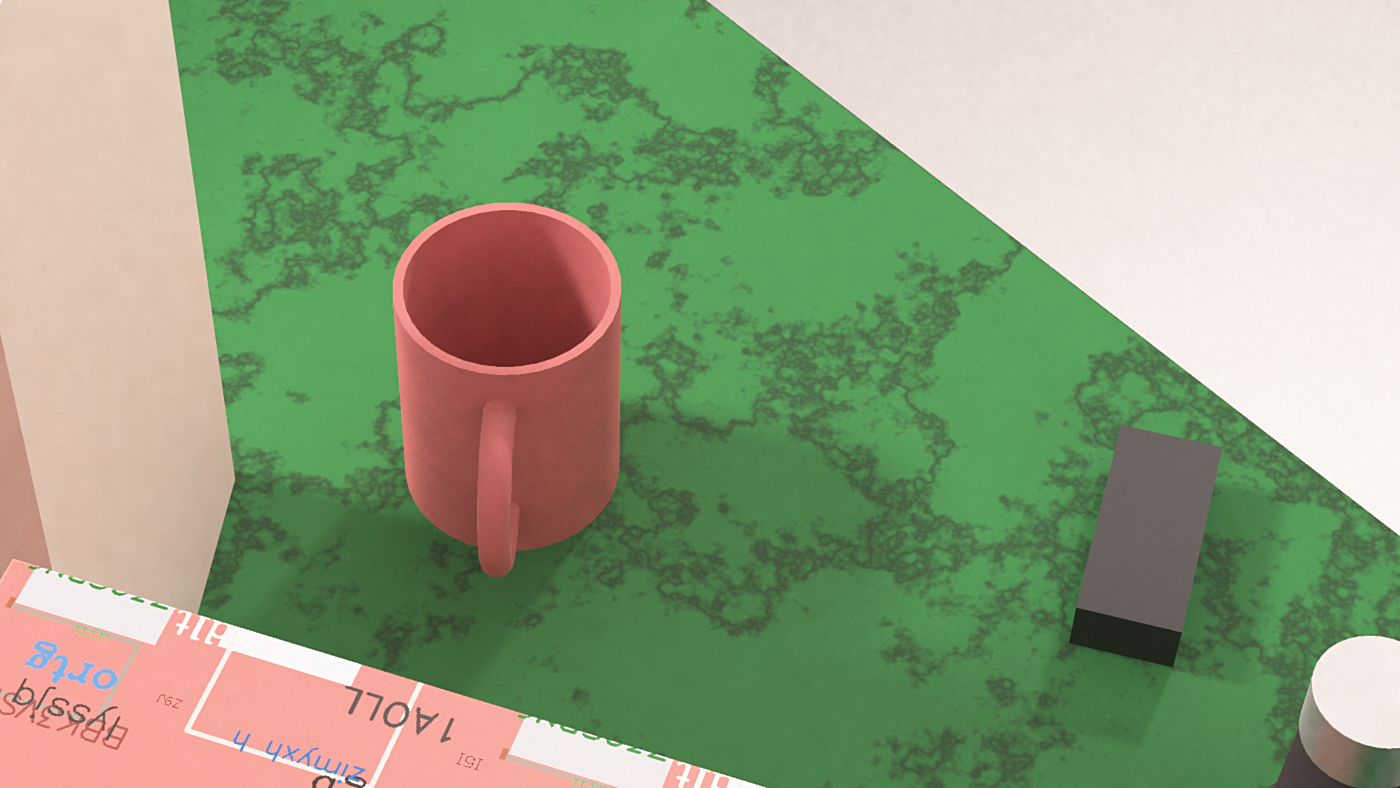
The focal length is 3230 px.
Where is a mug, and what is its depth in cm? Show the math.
Pixel: (509, 416)
Endpoints: (507, 203), (507, 573)
Size in pixels = 573 - 203 = 370 px
Actual size ≈ 11.6 cm
Distance from the camera = focal length · actual size / size in pixels = 3230 · 11.6 / 370 = 101.3 cm
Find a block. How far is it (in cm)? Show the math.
Pixel: (1146, 546)
Endpoints: (1094, 534), (1197, 557)
Size in pixels = √((1197 - 1094)² + (557 - 534)²) = 106 px
Actual size ≈ 3.2 cm
Distance from the camera = focal length · actual size / size in pixels = 3230 · 3.2 / 106 = 97.5 cm
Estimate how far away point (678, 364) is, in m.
1.071
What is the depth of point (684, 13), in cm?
117.7
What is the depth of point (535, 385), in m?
0.959
